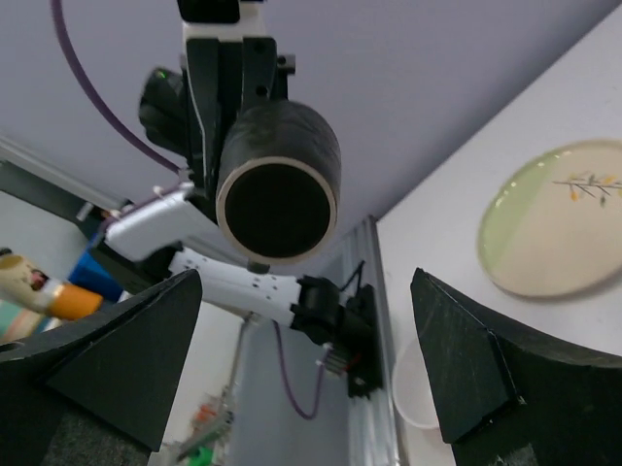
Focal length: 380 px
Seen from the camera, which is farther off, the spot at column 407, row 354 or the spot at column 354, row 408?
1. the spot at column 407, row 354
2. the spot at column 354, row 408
2.
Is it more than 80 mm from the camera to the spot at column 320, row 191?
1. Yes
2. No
1.
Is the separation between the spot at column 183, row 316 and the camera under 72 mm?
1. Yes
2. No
2.
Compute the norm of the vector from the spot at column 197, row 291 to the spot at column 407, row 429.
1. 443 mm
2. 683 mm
1.
